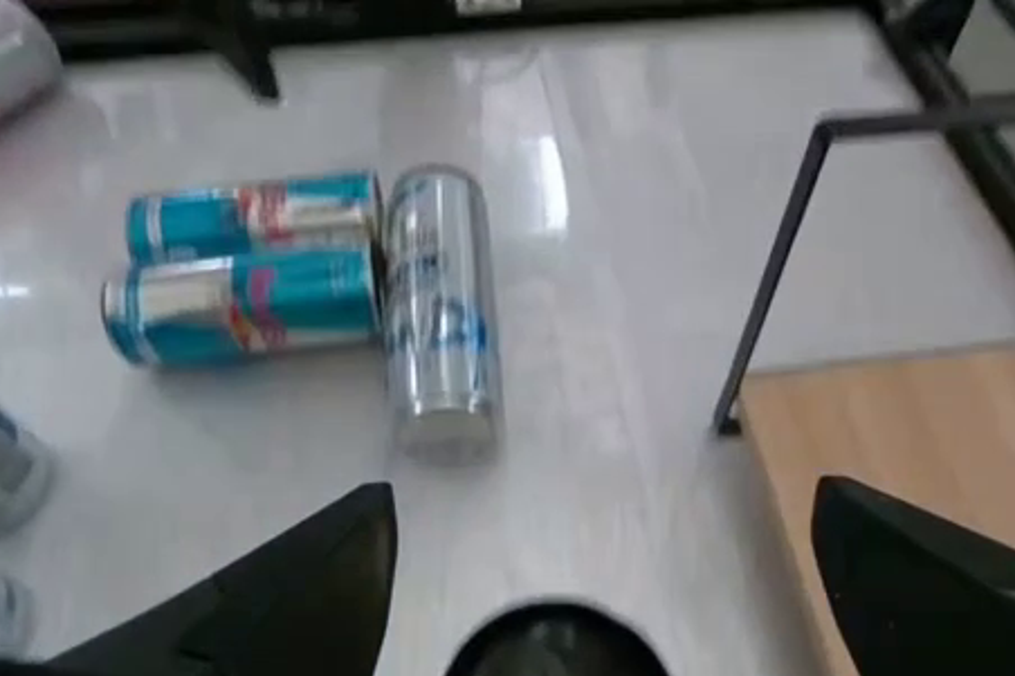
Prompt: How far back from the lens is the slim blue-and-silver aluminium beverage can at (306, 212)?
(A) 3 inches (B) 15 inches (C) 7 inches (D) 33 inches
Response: (B) 15 inches

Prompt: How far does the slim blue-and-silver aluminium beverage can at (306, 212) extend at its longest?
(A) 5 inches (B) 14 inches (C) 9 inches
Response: (A) 5 inches

